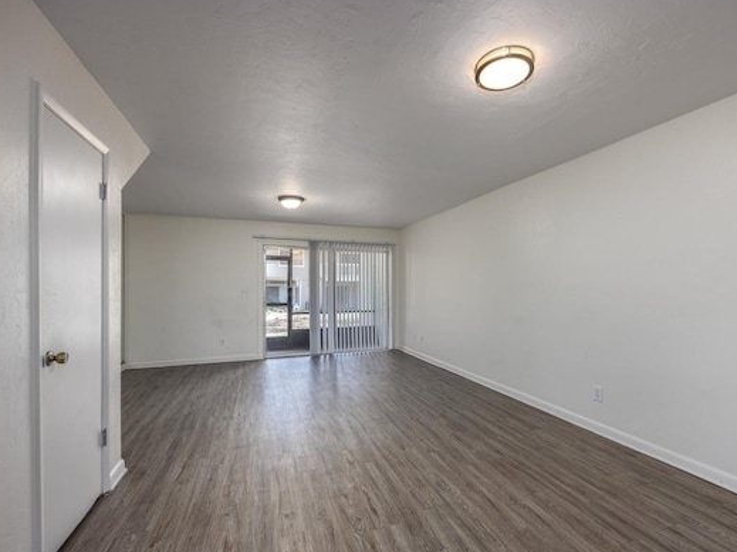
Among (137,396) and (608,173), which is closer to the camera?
(608,173)

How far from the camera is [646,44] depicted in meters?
1.57

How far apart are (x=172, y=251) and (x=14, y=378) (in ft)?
15.7

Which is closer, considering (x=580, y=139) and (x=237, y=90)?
(x=237, y=90)

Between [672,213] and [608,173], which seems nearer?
[672,213]

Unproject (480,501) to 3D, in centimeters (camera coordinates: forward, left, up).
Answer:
(194, -68, -136)

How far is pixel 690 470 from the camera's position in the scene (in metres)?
2.08

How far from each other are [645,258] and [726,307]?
587 mm

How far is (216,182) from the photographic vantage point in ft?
12.8

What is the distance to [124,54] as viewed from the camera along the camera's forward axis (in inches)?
72.4

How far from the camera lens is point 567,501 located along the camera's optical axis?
6.20 feet

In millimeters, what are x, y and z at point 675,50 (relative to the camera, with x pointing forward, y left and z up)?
(1602, -1541, 1126)

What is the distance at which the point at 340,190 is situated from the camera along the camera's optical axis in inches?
164

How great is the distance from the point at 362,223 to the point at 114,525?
16.8 ft

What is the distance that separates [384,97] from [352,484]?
247 centimetres

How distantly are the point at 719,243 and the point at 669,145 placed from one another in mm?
782

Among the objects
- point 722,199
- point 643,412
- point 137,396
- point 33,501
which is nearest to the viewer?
point 33,501

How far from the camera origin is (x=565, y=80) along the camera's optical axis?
186 cm

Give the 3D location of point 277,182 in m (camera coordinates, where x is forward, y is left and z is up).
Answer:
(3.87, 0.97, 1.03)

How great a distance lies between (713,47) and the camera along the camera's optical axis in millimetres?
1574

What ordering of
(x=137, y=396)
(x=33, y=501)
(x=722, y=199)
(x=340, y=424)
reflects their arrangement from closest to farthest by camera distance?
(x=33, y=501), (x=722, y=199), (x=340, y=424), (x=137, y=396)

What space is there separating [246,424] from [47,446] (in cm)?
175

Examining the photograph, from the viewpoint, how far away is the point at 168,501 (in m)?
2.09
